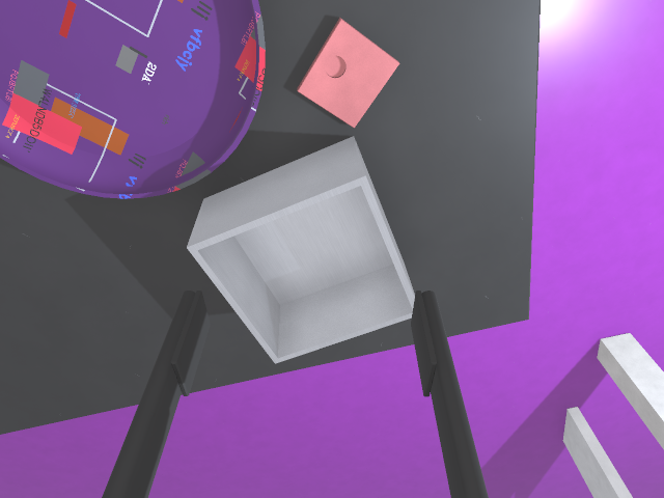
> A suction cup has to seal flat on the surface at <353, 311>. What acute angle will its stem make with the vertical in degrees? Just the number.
90
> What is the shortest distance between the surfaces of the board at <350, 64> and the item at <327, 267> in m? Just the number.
0.010
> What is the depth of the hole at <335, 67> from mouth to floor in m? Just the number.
0.003
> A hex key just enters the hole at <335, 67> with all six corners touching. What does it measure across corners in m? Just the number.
0.017
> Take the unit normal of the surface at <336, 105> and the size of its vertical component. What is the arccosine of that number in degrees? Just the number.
0
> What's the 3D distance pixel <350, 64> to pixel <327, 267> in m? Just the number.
0.206
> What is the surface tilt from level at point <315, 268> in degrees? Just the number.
0
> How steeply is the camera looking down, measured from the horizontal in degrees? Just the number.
54
